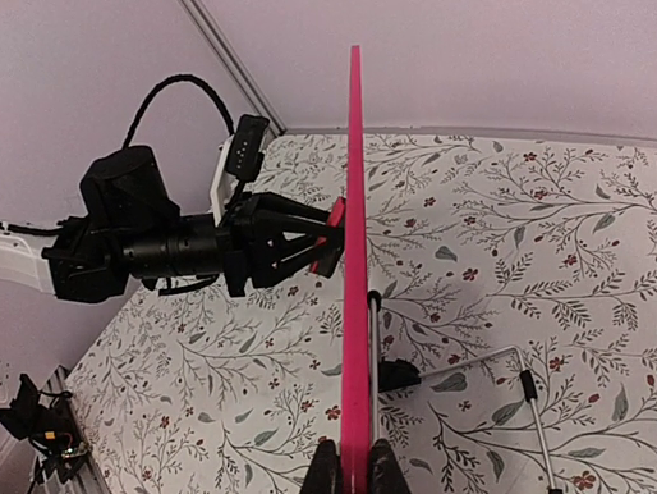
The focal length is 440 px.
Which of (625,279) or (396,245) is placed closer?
(625,279)

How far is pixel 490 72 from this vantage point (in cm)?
53.2

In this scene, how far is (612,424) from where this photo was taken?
26.6 cm

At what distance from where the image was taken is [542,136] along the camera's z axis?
0.53 m

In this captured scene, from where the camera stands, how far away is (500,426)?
318mm

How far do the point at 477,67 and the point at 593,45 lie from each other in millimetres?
173

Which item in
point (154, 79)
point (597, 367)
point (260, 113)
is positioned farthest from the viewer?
point (260, 113)

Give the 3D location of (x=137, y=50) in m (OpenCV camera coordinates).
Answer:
(-0.396, -0.397, 0.772)

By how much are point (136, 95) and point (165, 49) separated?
0.12 m

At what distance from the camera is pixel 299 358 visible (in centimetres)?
48.4

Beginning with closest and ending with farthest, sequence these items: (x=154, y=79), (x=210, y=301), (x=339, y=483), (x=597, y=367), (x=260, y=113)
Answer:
(x=339, y=483) → (x=597, y=367) → (x=210, y=301) → (x=154, y=79) → (x=260, y=113)

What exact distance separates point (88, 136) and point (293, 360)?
0.61 m

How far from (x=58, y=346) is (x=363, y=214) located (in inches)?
34.94

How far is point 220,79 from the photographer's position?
35.92 inches

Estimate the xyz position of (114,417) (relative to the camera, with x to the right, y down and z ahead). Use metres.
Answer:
(-0.327, 0.260, 0.576)

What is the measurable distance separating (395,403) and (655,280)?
10.59 inches

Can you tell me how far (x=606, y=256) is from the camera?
1.195 ft

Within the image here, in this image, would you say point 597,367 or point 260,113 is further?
point 260,113

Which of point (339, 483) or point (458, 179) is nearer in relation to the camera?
point (339, 483)

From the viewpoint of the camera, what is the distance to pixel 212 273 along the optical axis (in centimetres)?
37.9

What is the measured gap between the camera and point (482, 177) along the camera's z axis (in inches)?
20.95

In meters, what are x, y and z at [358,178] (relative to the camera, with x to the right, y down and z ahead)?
(0.011, -0.025, 0.160)

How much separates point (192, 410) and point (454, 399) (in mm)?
330
